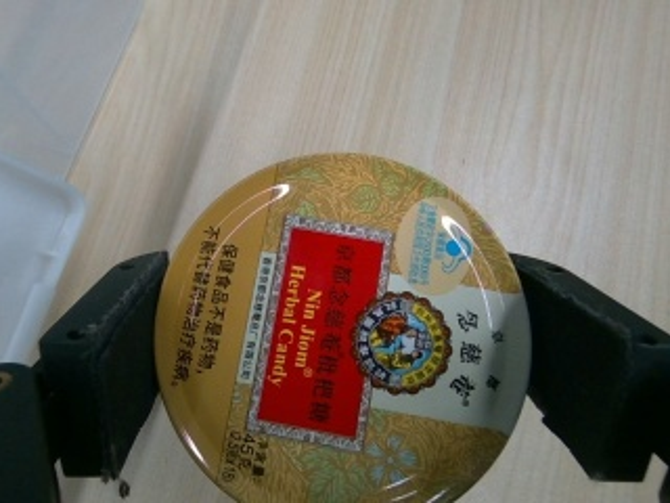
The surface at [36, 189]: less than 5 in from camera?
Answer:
yes
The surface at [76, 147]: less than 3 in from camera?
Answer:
no
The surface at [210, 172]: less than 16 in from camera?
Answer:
yes
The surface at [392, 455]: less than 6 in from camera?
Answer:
yes
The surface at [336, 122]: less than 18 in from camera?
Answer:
yes
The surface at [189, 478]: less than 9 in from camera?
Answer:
yes
